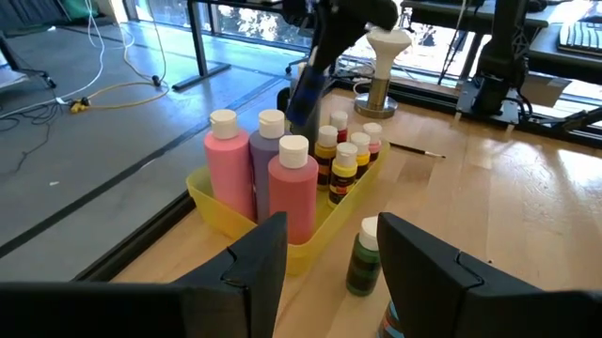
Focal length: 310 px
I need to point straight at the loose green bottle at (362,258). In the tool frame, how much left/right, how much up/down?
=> The alignment correction needed for the loose green bottle at (362,258) in gripper coordinates is 4.8 centimeters to the right and 13.0 centimeters down.
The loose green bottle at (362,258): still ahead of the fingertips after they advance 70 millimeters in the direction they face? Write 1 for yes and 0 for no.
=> 1
